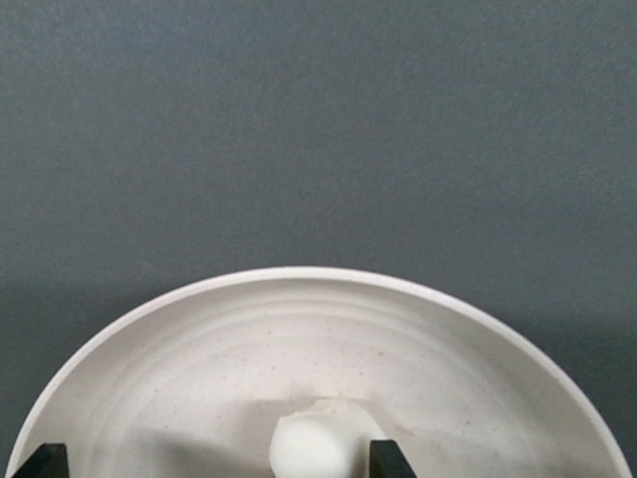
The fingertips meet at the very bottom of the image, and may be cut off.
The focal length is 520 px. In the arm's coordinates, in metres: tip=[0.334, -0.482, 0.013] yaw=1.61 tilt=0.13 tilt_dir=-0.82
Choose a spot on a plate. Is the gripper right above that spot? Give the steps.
Plate: pixel (164, 408)
Spot straight below the gripper: (229, 450)
Error right in the image ≈ -0.021 m
Error up in the image ≈ 0.016 m
Image right, in the arm's axes = (cos(yaw), sin(yaw)) = (cos(1.61), sin(1.61)) = (-0.039, 0.999)
Image up, in the arm's axes = (-sin(yaw), cos(yaw)) = (-0.999, -0.039)
Move = error right · image right + error up · image up = -0.021 · (-0.039, 0.999) + 0.016 · (-0.999, -0.039) = (-0.015, -0.022) m
New position = tip + move = (0.334, -0.482) + (-0.015, -0.022) = (0.319, -0.504) m
Distance to move = √((-0.015)² + (-0.022)²) = 0.027 m
Lined up (within 0.02 m)? 0.027 ≥ 0.02, so no
